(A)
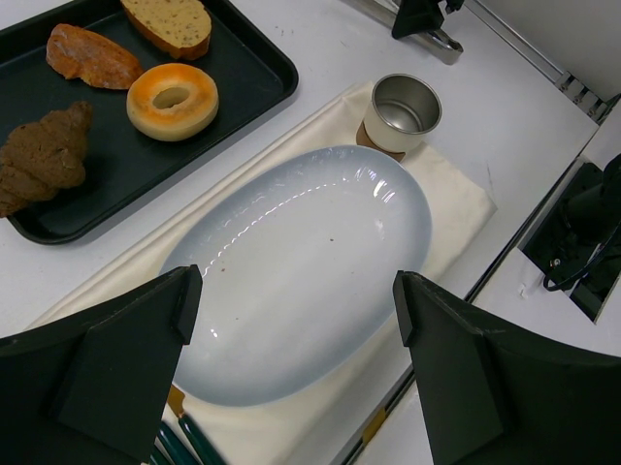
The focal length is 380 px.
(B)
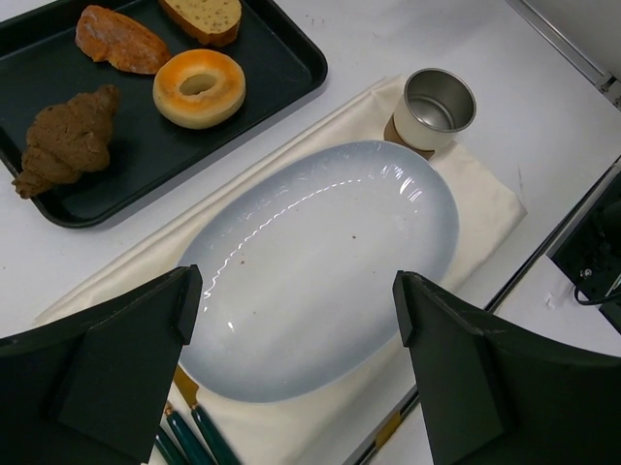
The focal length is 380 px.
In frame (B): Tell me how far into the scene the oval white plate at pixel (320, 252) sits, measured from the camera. ~0.39 metres
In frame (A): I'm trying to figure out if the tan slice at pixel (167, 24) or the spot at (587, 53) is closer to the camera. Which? the tan slice at pixel (167, 24)
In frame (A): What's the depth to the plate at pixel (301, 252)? ~0.40 metres
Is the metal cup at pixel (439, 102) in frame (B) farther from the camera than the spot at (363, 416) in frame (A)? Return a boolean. true
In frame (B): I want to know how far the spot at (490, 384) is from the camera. ~0.08 metres
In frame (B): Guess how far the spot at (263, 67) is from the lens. ~0.45 metres
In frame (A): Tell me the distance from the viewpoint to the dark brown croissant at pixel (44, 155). ~0.33 metres
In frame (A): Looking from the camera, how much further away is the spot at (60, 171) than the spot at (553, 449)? ~0.27 metres
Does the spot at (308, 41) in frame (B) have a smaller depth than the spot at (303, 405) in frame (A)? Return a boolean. false
